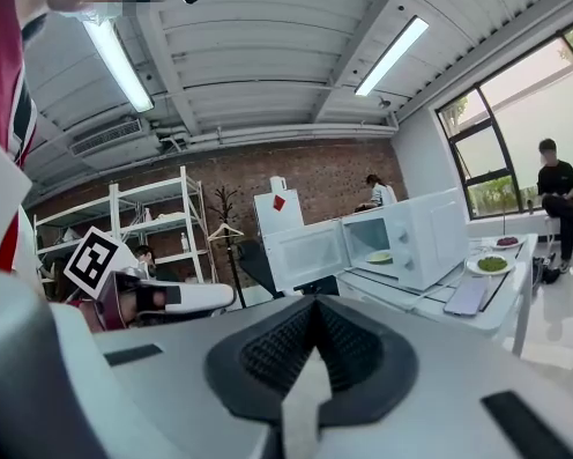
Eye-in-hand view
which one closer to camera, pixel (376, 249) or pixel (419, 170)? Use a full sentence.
In the depth comparison of pixel (376, 249) and pixel (419, 170), the closer one is pixel (376, 249).
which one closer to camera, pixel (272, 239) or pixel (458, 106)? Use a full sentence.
In the depth comparison of pixel (272, 239) and pixel (458, 106), the closer one is pixel (272, 239).
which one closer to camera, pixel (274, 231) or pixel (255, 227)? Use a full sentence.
In the depth comparison of pixel (274, 231) and pixel (255, 227), the closer one is pixel (274, 231).
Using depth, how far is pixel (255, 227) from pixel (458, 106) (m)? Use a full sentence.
The distance separating pixel (255, 227) and pixel (458, 106) is roughly 3.61 meters.
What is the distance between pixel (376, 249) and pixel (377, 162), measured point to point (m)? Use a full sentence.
The straight-line distance between pixel (376, 249) and pixel (377, 162) is 2.69 meters.
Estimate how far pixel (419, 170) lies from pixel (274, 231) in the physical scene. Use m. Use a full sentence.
distance from pixel (274, 231) to pixel (419, 170) is roughly 2.73 meters
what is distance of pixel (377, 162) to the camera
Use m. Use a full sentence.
As far as I can tell, pixel (377, 162) is 2.74 meters from the camera.
